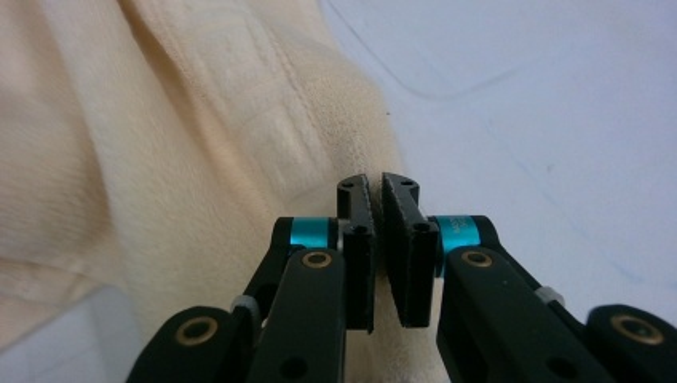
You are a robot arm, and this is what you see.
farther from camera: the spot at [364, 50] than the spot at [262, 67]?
yes

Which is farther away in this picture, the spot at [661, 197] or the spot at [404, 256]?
the spot at [661, 197]

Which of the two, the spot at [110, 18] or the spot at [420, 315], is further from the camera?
the spot at [110, 18]

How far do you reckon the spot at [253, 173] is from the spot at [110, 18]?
about 8.4 cm

